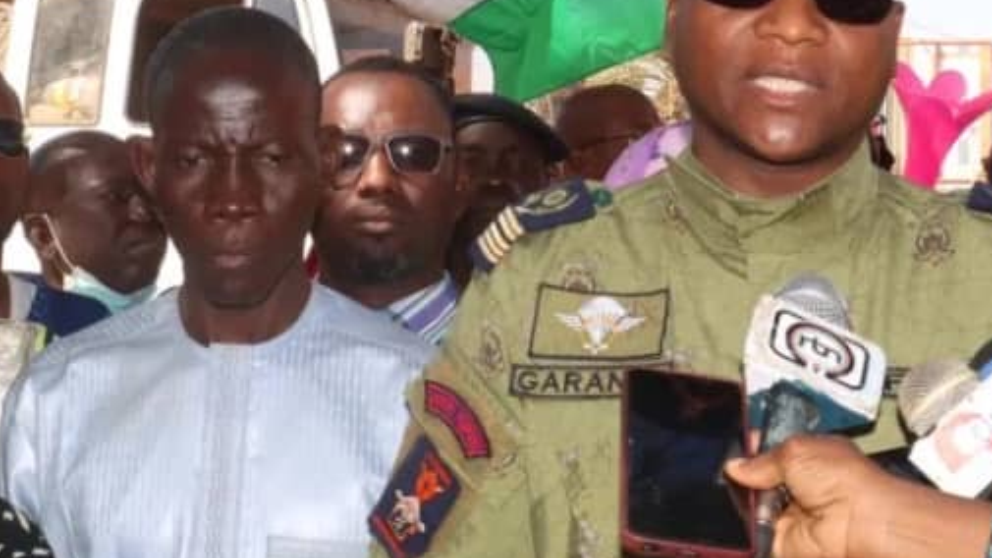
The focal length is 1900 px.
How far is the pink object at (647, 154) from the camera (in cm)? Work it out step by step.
Endpoints: (603, 182), (691, 128)
Actual span ≈ 26.9 cm
Span in pixels = √((691 − 603)² + (182 − 128)²) = 103 px
Distance = focal length × actual span ÷ span in pixels = 1900 × 26.9 ÷ 103 = 496.2 cm
